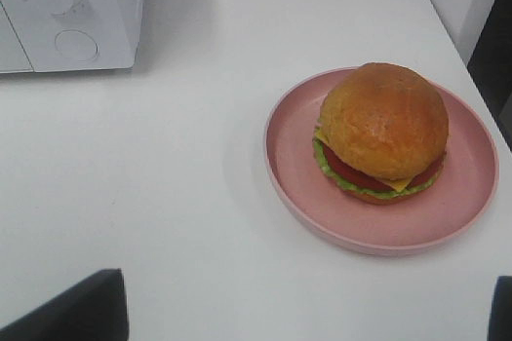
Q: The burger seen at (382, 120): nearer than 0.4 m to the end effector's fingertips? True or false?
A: true
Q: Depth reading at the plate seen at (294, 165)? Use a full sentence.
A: The plate seen at (294, 165) has a depth from the camera of 0.429 m.
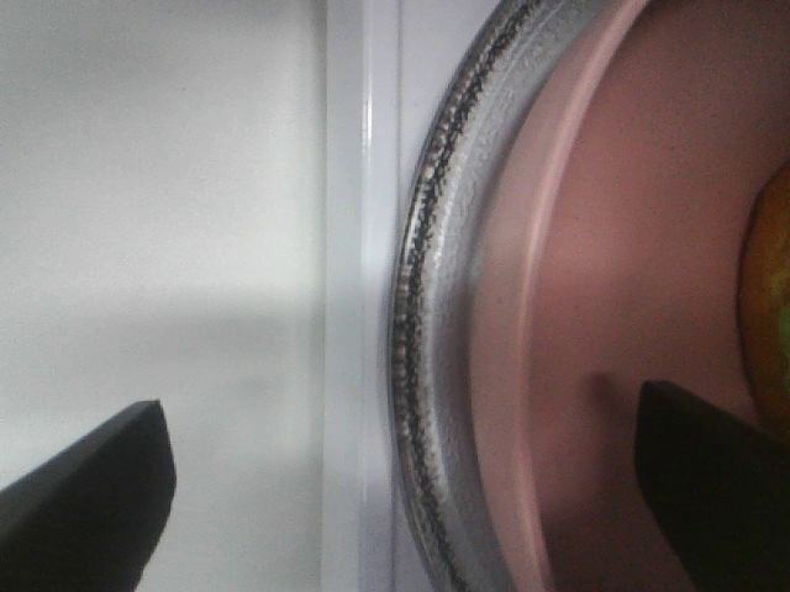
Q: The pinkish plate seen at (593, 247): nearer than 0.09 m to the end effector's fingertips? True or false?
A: true
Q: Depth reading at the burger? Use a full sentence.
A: The burger has a depth from the camera of 0.144 m.
